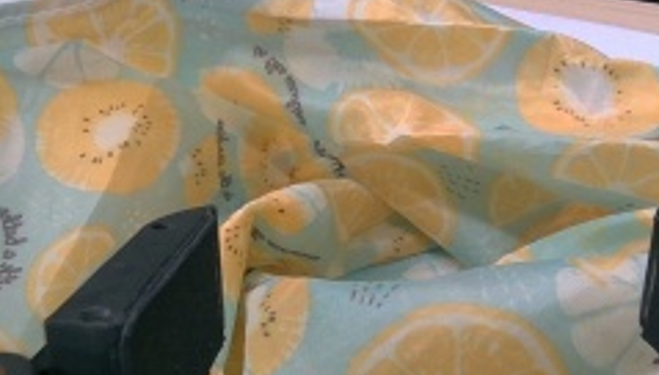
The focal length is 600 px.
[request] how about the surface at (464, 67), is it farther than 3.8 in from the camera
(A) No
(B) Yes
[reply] (B)
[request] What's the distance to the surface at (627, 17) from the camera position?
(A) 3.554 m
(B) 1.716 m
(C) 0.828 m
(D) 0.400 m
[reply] (D)
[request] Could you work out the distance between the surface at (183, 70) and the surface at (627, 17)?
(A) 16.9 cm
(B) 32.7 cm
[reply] (B)
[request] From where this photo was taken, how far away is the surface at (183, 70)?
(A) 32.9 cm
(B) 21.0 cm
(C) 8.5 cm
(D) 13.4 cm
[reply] (B)
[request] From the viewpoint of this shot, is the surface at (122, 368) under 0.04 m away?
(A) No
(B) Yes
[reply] (A)
